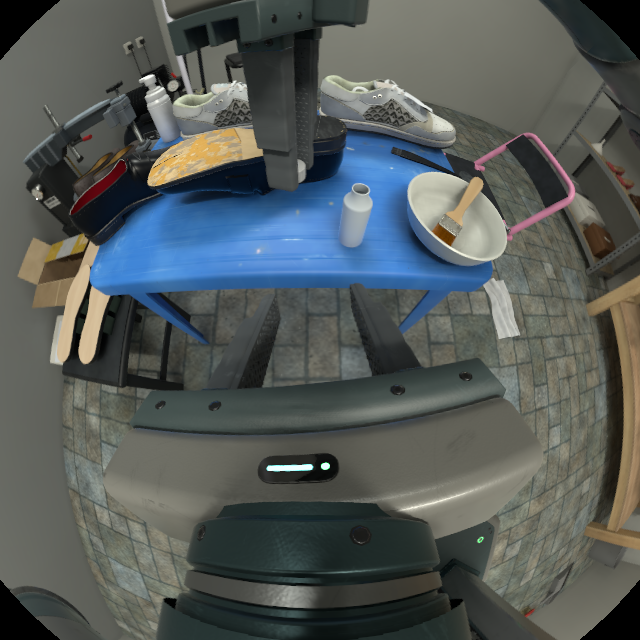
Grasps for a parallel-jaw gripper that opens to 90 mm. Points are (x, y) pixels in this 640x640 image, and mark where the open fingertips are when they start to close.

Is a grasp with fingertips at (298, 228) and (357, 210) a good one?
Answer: No

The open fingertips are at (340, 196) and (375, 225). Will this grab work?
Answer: Yes

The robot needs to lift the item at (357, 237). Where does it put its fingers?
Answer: [[332, 206], [379, 217]]

